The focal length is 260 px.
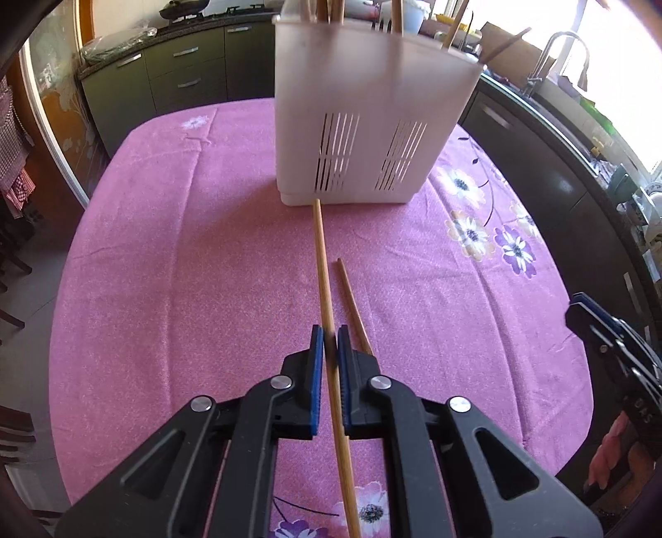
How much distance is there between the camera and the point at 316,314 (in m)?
0.177

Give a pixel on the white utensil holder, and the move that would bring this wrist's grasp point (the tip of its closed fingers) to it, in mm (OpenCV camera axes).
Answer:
[364,124], offset (25, -134, 21)

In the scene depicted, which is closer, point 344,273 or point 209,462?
point 209,462

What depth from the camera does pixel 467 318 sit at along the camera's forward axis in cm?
19.0

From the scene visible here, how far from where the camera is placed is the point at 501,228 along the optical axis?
0.834ft

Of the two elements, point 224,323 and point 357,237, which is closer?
point 224,323

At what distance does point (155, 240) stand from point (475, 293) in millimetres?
290

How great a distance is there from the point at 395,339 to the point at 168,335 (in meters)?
0.165

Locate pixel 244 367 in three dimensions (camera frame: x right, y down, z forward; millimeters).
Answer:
(-55, 63, 152)

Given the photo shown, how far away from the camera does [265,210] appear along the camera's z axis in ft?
0.709

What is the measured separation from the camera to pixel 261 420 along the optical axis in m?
0.058

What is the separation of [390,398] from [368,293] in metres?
0.125

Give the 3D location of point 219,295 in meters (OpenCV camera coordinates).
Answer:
(-0.080, 0.018, 0.174)

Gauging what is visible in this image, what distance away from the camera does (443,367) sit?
168 millimetres

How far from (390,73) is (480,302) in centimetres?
19.6

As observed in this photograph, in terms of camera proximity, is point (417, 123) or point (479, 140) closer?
point (417, 123)

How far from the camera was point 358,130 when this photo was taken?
15.6cm

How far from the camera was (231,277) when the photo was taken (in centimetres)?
18.2
